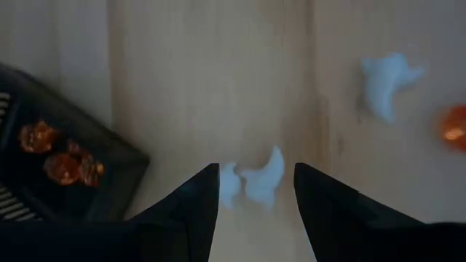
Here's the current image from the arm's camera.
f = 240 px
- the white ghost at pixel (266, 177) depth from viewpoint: 0.137m.
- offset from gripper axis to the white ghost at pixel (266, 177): Right 0.008m / down 0.017m.
